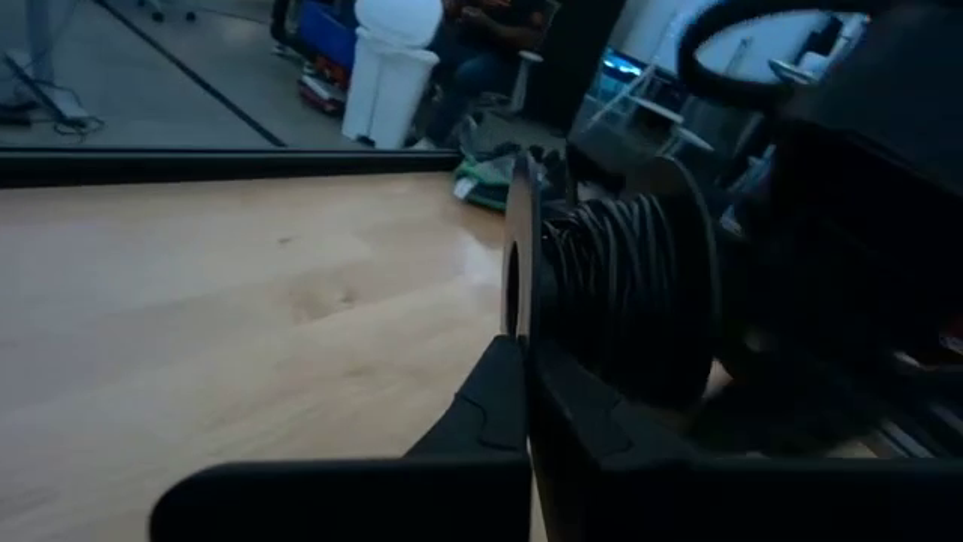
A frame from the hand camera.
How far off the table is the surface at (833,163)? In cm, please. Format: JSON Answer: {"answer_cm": 18.1}
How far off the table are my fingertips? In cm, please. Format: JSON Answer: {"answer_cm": 12.2}
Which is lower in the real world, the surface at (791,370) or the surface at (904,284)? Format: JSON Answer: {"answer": "surface at (791,370)"}
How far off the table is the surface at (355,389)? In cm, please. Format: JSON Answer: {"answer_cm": 0.0}
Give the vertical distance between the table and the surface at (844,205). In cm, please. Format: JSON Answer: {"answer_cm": 17.3}
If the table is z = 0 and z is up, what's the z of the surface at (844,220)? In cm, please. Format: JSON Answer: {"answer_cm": 17.0}
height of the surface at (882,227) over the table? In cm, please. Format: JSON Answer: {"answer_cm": 17.3}
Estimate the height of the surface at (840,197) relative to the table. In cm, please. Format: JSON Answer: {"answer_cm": 17.5}
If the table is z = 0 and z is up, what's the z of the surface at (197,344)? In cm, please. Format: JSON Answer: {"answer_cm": 0.0}
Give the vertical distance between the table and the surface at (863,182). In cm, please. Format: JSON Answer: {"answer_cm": 18.0}
